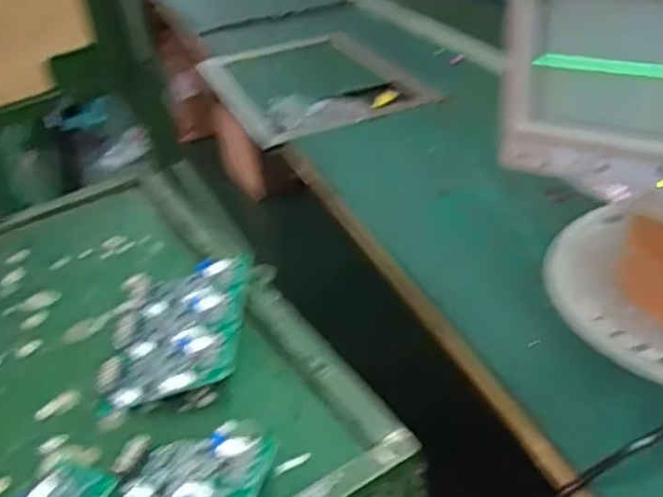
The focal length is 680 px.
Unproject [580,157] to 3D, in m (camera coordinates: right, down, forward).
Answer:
(0.169, -0.062, 0.454)

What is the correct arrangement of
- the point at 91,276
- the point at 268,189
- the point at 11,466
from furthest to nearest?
the point at 268,189
the point at 91,276
the point at 11,466

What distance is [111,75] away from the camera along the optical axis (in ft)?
2.459

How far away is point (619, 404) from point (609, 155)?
0.631 feet

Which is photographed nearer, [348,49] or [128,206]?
[128,206]

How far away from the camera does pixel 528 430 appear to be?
511 millimetres

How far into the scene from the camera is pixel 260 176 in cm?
218.2

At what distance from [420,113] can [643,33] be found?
26.23 inches

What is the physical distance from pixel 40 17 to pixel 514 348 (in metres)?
0.638

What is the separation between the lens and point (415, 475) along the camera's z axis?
43.1 centimetres

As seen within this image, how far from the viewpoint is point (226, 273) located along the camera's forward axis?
595 mm

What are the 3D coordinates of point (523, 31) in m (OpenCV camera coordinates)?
(0.125, -0.141, 0.436)

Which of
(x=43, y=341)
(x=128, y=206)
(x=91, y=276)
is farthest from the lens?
(x=128, y=206)

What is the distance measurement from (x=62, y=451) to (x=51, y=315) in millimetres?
166

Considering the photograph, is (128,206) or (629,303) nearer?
(629,303)

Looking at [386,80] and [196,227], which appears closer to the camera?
[196,227]

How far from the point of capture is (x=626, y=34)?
0.402 m

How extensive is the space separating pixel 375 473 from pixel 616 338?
282mm

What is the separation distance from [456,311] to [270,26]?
0.986 m

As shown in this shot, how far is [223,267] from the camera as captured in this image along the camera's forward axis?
1.972ft

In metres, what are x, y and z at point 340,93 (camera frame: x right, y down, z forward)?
(0.014, -0.248, 1.086)

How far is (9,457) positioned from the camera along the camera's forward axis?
48.6 centimetres

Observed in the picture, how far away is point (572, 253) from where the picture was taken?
2.190ft
